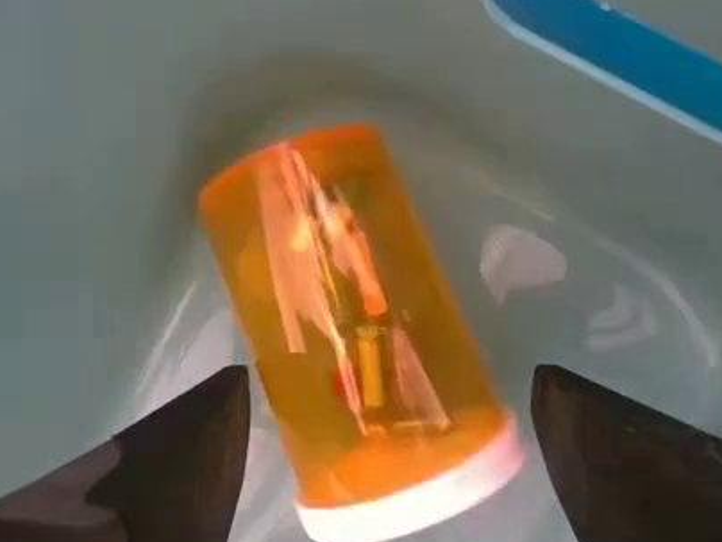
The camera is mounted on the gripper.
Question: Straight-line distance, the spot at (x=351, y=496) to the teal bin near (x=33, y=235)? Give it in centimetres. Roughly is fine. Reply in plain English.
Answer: Around 6 centimetres.

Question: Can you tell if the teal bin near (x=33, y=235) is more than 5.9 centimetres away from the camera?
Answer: Yes.

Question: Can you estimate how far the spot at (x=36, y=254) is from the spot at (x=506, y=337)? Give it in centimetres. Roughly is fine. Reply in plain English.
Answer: Roughly 9 centimetres in a straight line.

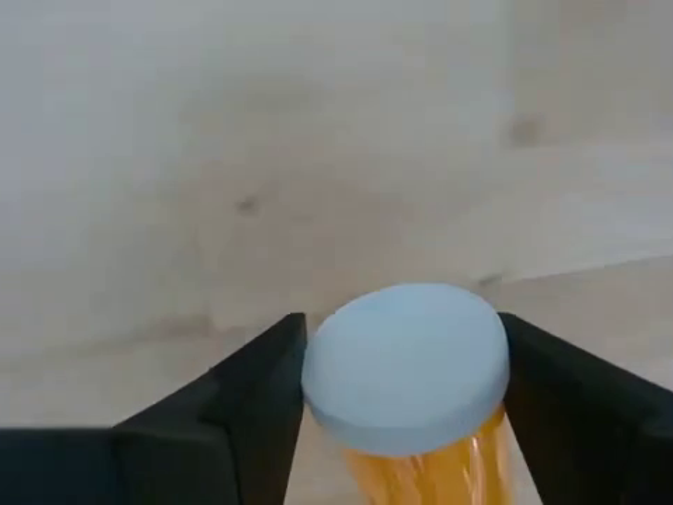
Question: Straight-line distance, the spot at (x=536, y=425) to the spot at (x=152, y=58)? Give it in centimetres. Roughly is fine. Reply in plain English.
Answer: Around 12 centimetres.

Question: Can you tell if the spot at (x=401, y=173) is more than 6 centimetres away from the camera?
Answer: Yes.

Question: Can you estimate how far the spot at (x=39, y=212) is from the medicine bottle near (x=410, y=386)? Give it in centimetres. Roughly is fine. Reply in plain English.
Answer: Roughly 10 centimetres in a straight line.

